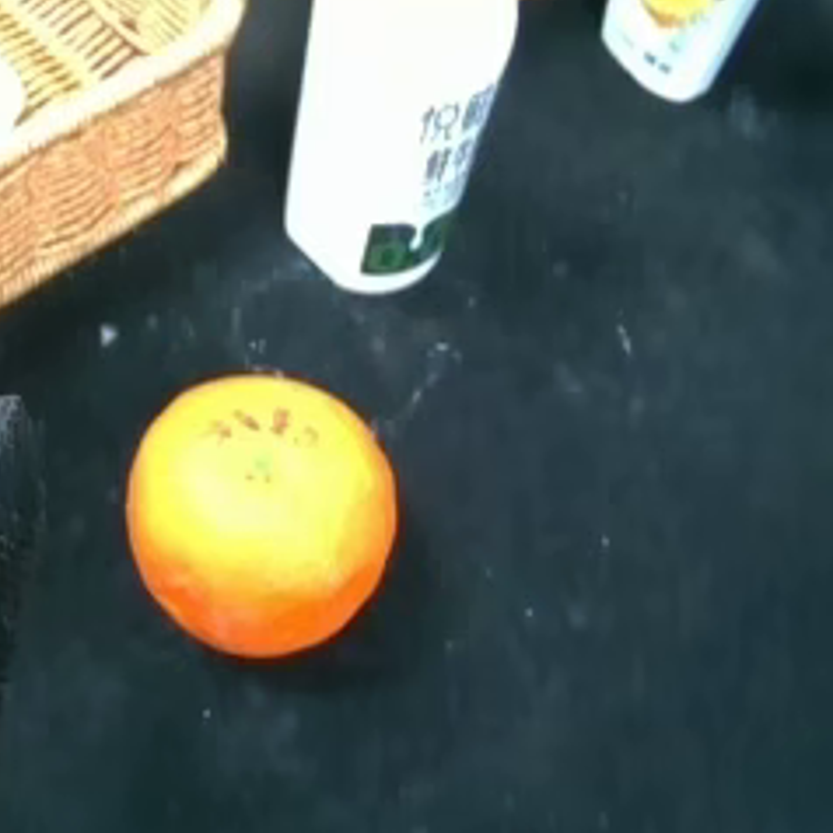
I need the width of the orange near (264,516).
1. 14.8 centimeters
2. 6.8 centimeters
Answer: 2.
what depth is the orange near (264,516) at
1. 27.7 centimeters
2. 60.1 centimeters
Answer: 1.
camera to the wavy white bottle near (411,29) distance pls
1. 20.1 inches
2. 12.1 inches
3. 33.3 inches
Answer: 2.
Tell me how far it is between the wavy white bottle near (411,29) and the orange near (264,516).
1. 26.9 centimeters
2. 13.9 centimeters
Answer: 2.
